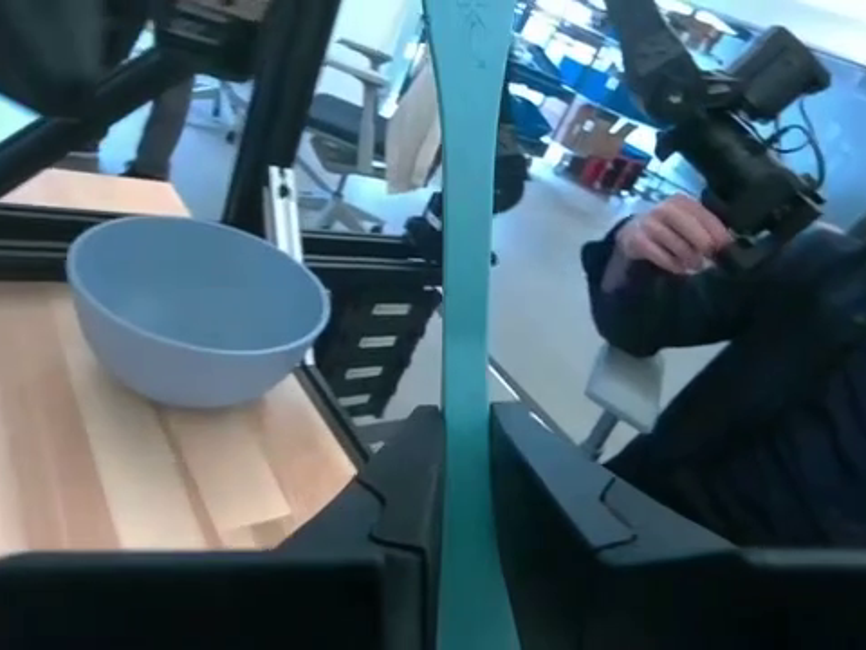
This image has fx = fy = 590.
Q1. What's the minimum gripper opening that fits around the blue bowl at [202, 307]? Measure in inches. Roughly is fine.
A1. about 6 inches

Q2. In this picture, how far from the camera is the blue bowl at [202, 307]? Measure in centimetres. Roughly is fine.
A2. about 41 centimetres

